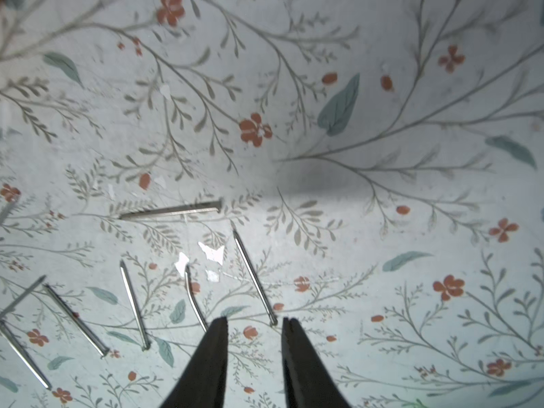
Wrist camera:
**Question:** How much further from the camera does the point at 94,223 appear to be than the point at 284,30?
**Answer:** roughly 3 cm

**Question:** How much further from the camera does the point at 512,228 appear to be than the point at 88,91?
**Answer:** roughly 2 cm

**Question:** What's the depth of the point at 488,211 in this frame?
**Answer:** roughly 15 cm

**Question:** Would the point at 61,96 be more than 6 cm from the camera in this shot?
**Answer:** yep

**Question:** Find the distance between the point at 220,313 and the camera.
**Answer:** roughly 18 cm

